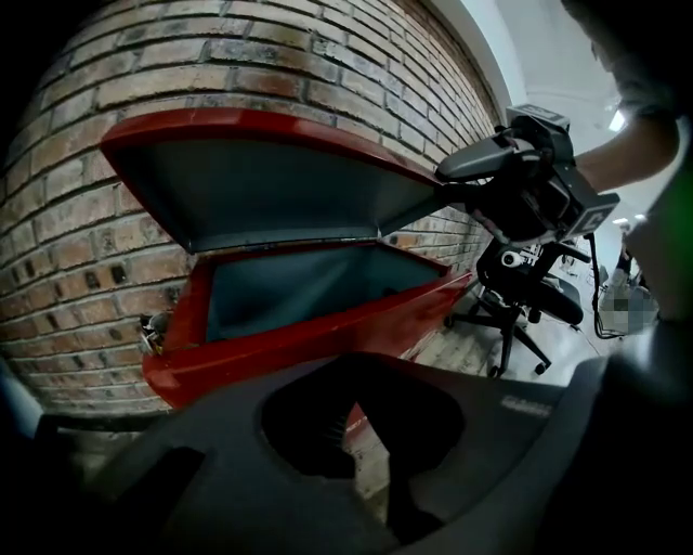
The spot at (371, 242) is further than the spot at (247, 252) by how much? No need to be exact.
13 centimeters

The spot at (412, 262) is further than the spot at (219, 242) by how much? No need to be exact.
9 centimeters

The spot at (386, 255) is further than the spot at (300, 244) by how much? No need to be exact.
7 centimeters

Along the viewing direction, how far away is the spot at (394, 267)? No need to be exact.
32 centimeters

